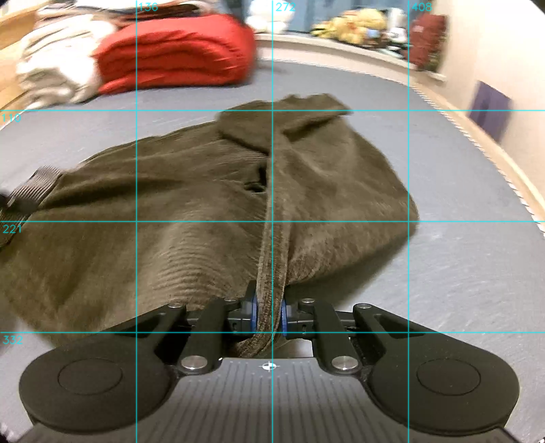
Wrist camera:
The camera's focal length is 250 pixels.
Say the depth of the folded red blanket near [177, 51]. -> 23.8 inches
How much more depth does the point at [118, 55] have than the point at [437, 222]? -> 9.0 inches
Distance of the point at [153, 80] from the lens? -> 27.2 inches
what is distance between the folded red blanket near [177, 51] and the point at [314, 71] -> 25.4 inches
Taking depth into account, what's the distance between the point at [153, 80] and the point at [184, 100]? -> 7.9 inches
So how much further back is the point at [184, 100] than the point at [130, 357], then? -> 23.2 inches
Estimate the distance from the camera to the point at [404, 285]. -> 10.8 inches
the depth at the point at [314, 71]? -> 39.0 inches
